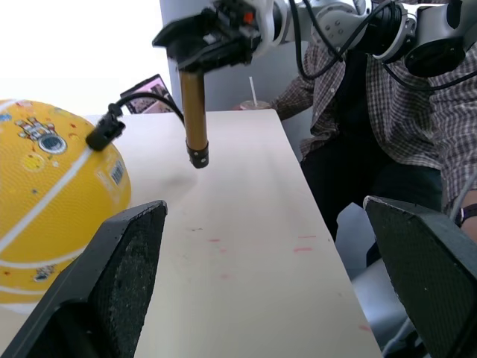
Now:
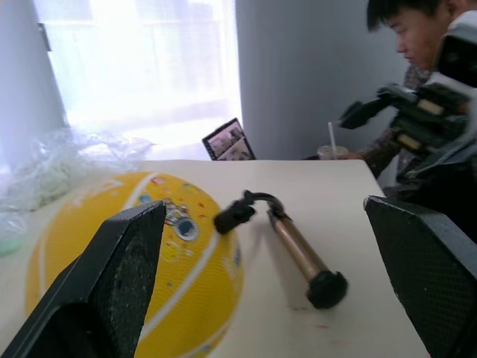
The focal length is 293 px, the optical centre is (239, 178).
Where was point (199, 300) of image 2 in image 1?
[70, 208]
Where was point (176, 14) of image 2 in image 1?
out of view
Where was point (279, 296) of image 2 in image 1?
[178, 221]
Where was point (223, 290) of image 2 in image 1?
[99, 201]
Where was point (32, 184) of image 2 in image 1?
out of view
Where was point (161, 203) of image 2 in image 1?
on the gripper
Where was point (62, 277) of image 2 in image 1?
on the gripper
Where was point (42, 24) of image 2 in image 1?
out of view
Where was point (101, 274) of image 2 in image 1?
on the gripper
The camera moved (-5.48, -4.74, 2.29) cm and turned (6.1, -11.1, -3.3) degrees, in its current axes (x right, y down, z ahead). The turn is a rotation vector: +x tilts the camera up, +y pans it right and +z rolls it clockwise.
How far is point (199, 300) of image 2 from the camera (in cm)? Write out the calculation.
In image 1: (70, 208)
Lens distortion: small
Without the rotation = (70, 208) rotated by (-6.1, 11.1, 3.3) degrees = (135, 228)
Shift in y = 228 - 300 = -72 px
Pixels from centre = 228 - 178 = 50 px
Depth = (focal length × move down - pixels from centre × move ahead) / shift = (293 × (-4.74) - 50 × 2.29) / (-72) = (-1388.82 - 114.5) / (-72) = -1503.32 / (-72) = 20.9 cm
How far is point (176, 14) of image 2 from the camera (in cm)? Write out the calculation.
In image 1: out of view, so can't triangulate
Estimated depth ≈ 109.1 cm
